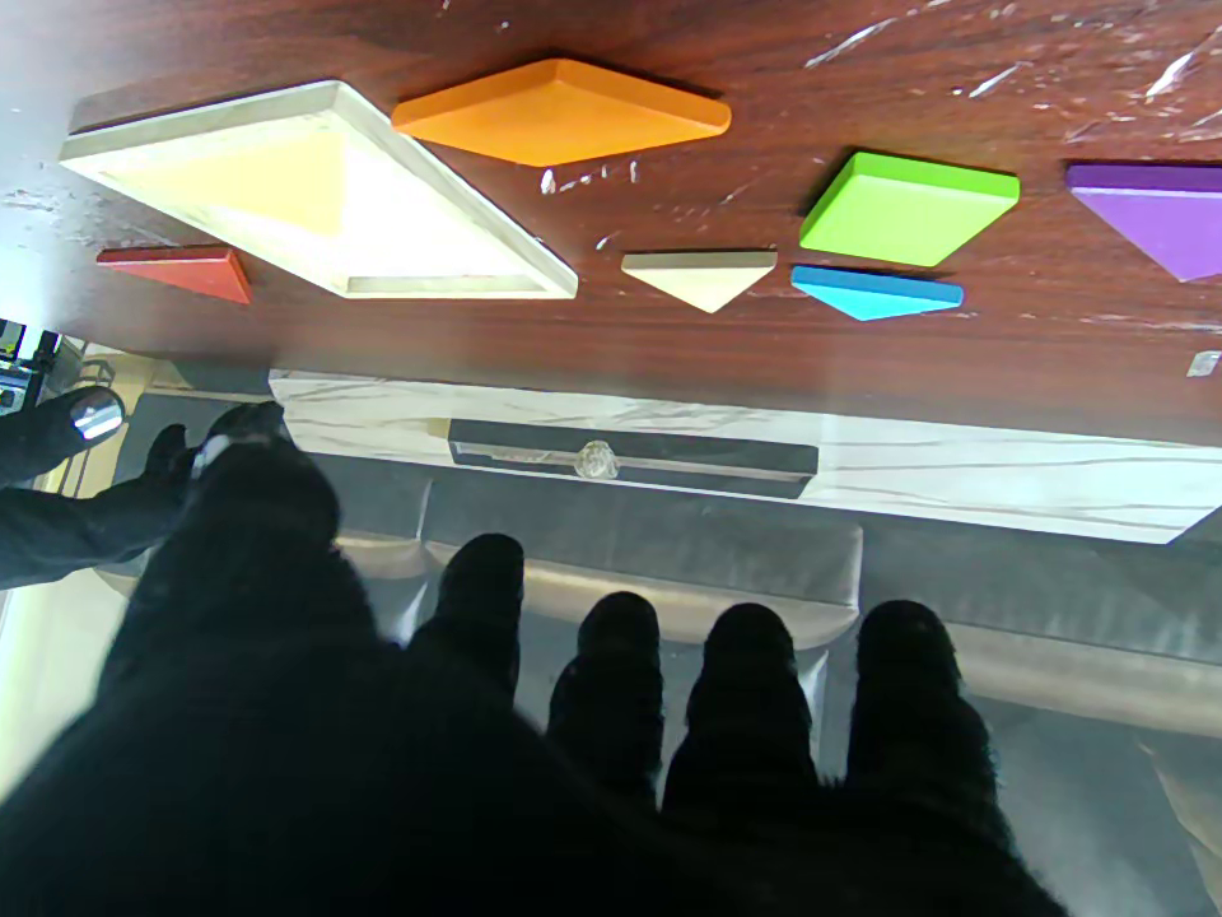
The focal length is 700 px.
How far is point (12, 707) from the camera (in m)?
0.938
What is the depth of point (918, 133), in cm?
18.5
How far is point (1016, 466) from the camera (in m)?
0.532
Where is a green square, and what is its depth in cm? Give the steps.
Location: (901, 208)
Edges: (821, 198), (989, 224)
Span in pixels = sqrt((989 - 821)**2 + (224 - 198)**2) = 170 px
Physical span ~ 5.0 cm
Depth = focal length * physical span / span in pixels = 700 * 5.0 / 170 = 20.6 cm
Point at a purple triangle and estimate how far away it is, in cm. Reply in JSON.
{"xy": [1212, 218], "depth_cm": 18.9}
